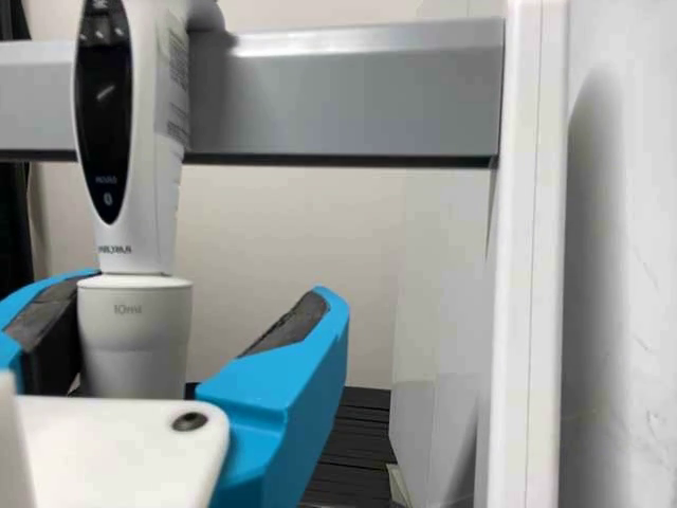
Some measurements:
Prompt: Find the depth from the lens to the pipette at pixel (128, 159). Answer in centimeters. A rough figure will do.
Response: Around 12 cm.

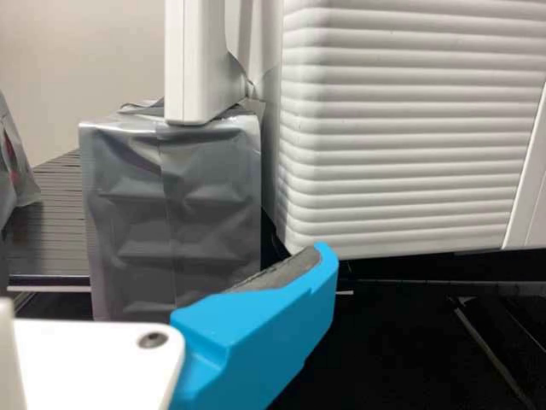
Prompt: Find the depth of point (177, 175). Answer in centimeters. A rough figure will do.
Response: Around 19 cm.

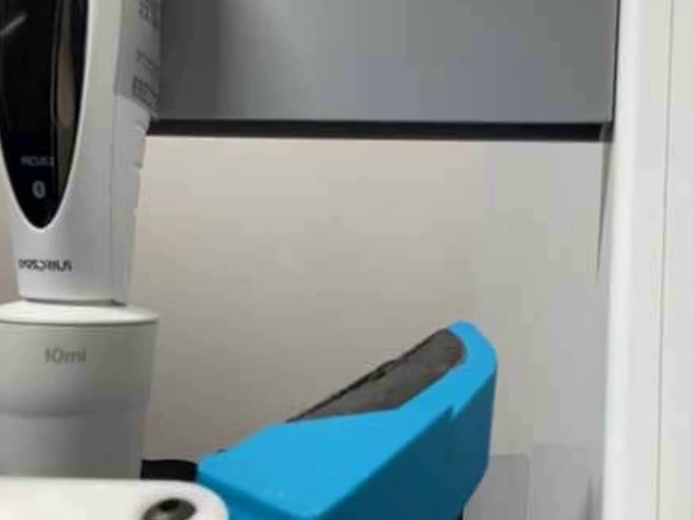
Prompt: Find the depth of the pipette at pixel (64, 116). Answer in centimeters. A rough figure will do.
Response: Around 16 cm.

